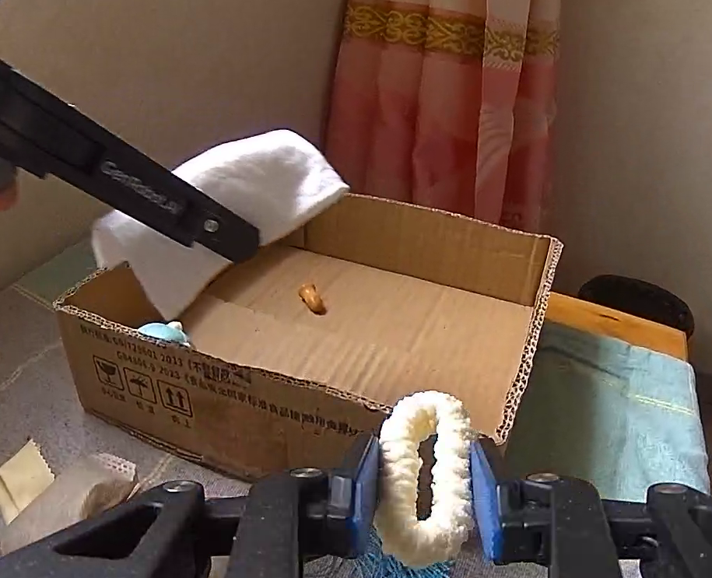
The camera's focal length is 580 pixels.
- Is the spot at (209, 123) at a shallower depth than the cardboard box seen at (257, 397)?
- no
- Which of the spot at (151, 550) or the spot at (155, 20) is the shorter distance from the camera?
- the spot at (151, 550)
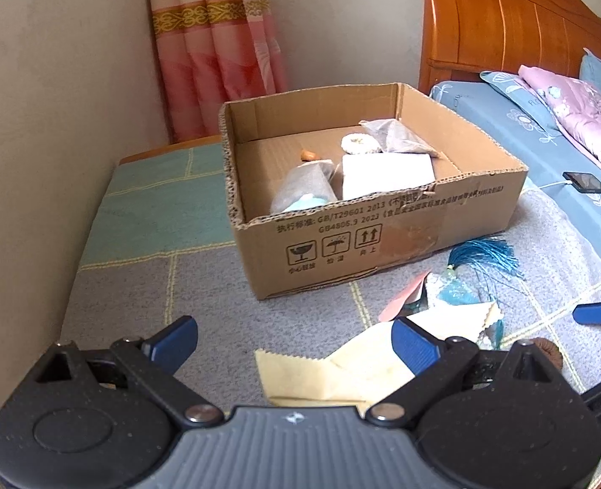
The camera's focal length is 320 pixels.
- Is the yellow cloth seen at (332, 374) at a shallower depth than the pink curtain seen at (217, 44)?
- yes
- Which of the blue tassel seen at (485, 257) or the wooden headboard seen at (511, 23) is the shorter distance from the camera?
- the blue tassel
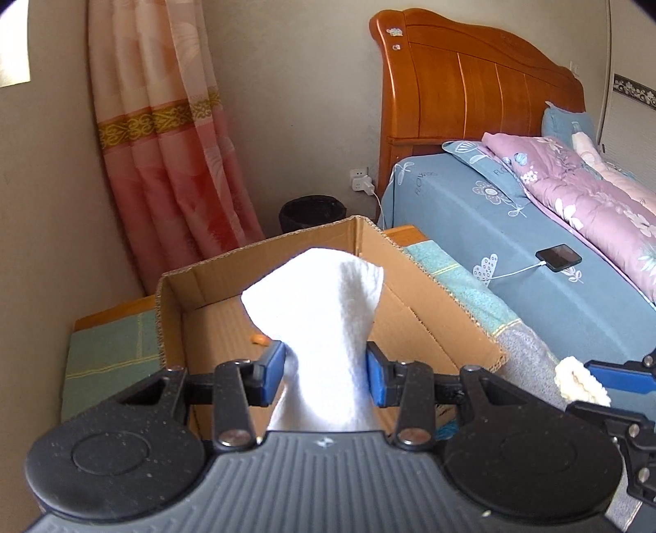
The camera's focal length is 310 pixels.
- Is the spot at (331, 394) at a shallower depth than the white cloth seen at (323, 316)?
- yes
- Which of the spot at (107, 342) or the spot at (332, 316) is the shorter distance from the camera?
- the spot at (332, 316)
